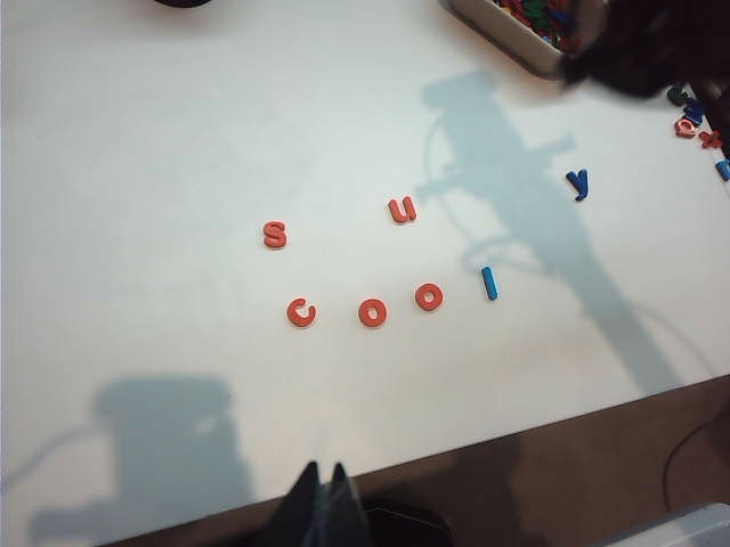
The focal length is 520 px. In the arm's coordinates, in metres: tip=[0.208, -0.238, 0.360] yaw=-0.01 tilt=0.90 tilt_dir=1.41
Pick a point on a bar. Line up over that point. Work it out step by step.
Bar: pixel (491, 282)
Going straight down, the gripper lands at: (275, 481)
Error right in the picture ~ 0.184 m
Error up in the picture ~ 0.180 m
Picture right, in the arm's axes = (cos(yaw), sin(yaw)) = (cos(-0.01), sin(-0.01)) = (1.000, -0.010)
Picture up, in the arm's axes = (-sin(yaw), cos(yaw)) = (0.010, 1.000)
Move = error right * picture right + error up * picture up = 0.184 * (1.000, -0.010) + 0.180 * (0.010, 1.000) = (0.186, 0.178) m
New position = tip + move = (0.208, -0.238) + (0.186, 0.178) = (0.394, -0.060) m
Length of the move = sqrt(0.186**2 + 0.178**2) = 0.257 m
Lined up before the move (within 0.02 m)? 0.257 >= 0.02, so no
